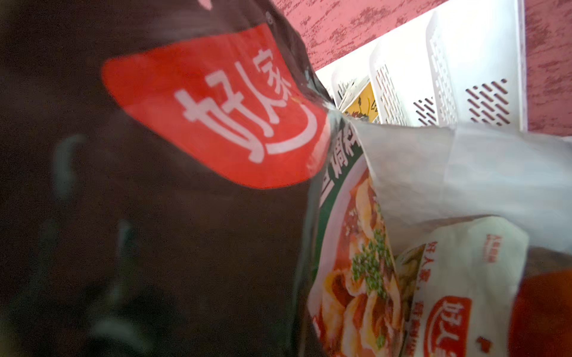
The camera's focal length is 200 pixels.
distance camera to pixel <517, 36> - 244 millimeters
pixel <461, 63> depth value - 320 millimeters
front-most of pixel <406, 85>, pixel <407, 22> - pixel <407, 22>
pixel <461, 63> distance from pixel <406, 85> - 83 millimeters
